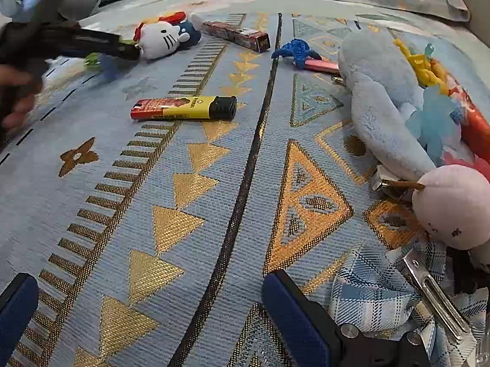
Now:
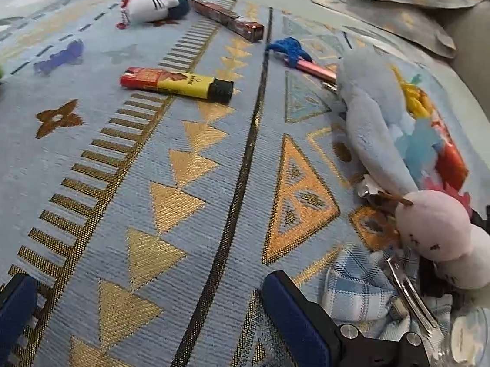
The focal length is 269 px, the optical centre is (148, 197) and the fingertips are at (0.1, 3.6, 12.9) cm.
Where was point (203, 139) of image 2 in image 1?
[204, 158]
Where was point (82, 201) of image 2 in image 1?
[93, 228]
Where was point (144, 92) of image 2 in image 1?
[154, 122]
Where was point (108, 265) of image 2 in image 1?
[111, 283]
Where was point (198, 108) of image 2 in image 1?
[203, 129]
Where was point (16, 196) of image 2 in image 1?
[40, 228]
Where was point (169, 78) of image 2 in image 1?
[174, 104]
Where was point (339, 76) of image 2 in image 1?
[340, 66]
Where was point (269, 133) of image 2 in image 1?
[273, 141]
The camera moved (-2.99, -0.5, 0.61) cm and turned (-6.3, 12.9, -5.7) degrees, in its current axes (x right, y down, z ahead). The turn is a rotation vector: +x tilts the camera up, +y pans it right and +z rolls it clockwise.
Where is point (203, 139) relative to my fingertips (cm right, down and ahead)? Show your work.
Same point in image 1: (204, 158)
Lens distortion: small
Without the rotation = (204, 158) rotated by (6.3, -12.9, 5.7) degrees = (148, 131)
Shift in x = 148 − 203 = -55 px
Pixels from centre = 148 − 148 = 0 px
Depth = (focal length × move right − pixels from centre × move ahead) / shift = (269 × (-2.99) − 0 × 0.61) / (-55) = (-804.31 − 0) / (-55) = -804.31 / (-55) = 14.6 cm
Right of the camera = (x − centre x) × depth / focal length = (203 − 148) × 14.6 / 269 = 3.0 cm
Down from the camera = (y − centre y) × depth / focal length = (139 − 197) × 14.6 / 269 = -3.1 cm
Offset = (right, down, depth) − fingertips = (3.0, -3.1, 14.6) − (0.1, 3.6, 12.9) = (2.9, -6.7, 1.7) cm
Would closing now pinch that exact spot? no
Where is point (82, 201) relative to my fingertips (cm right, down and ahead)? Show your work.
Same point in image 1: (93, 228)
Lens distortion: small
Without the rotation = (93, 228) rotated by (6.3, -12.9, 5.7) degrees = (25, 190)
Shift in x = 25 − 82 = -57 px
Pixels from centre = 25 − 148 = -123 px
Depth = (focal length × move right − pixels from centre × move ahead) / shift = (269 × (-2.99) − (-123) × 0.61) / (-57) = (-804.31 − (-75.03)) / (-57) = -729.28 / (-57) = 12.8 cm
Right of the camera = (x − centre x) × depth / focal length = (82 − 148) × 12.8 / 269 = -3.1 cm
Down from the camera = (y − centre y) × depth / focal length = (201 − 197) × 12.8 / 269 = 0.2 cm
Offset = (right, down, depth) − fingertips = (-3.1, 0.2, 12.8) − (0.1, 3.6, 12.9) = (-3.2, -3.4, -0.1) cm
Would closing now pinch that exact spot? no
